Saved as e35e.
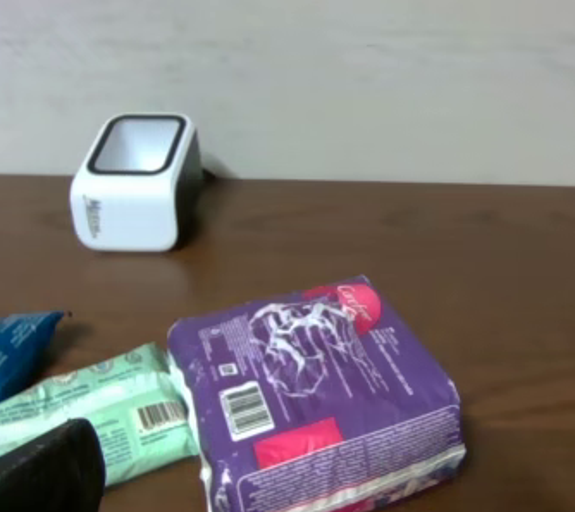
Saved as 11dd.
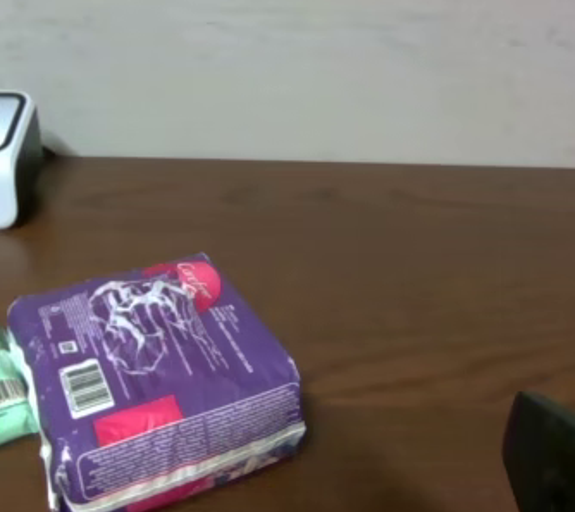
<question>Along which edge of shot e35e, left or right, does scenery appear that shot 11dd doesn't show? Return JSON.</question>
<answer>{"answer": "left"}</answer>
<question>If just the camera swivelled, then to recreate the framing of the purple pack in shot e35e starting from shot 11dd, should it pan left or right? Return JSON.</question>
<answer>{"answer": "left"}</answer>
